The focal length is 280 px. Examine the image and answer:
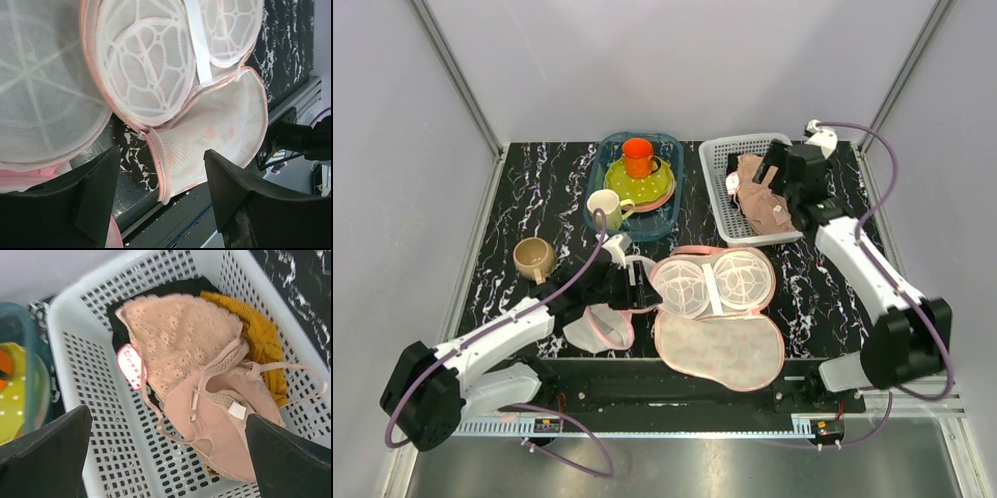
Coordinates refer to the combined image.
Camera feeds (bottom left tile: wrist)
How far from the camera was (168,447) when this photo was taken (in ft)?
1.22

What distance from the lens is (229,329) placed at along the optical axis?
292 mm

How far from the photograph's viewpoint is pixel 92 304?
398 mm

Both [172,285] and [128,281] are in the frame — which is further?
[128,281]

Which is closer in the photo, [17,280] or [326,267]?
[326,267]

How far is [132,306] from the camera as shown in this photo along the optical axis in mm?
317

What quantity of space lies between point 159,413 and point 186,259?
0.21 m

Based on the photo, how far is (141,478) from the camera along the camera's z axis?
35.4 cm

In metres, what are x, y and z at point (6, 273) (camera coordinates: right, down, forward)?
(-0.266, -0.168, 0.466)

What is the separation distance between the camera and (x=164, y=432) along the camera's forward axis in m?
0.37

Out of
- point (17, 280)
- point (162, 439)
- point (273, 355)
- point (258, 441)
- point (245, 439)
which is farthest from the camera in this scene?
point (17, 280)

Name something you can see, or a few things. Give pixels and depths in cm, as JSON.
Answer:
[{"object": "mustard garment", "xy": [250, 332], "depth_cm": 27.6}, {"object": "black garment", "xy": [183, 286], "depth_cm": 36.4}, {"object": "white basket", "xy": [102, 395], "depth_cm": 37.0}]

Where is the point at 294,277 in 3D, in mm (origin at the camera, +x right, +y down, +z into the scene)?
(188, -141, 402)

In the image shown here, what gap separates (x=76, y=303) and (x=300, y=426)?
0.33m

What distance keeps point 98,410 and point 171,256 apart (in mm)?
227

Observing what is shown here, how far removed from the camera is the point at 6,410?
450 mm

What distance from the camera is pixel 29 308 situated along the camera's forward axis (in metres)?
0.54

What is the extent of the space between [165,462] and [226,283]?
25.6 centimetres
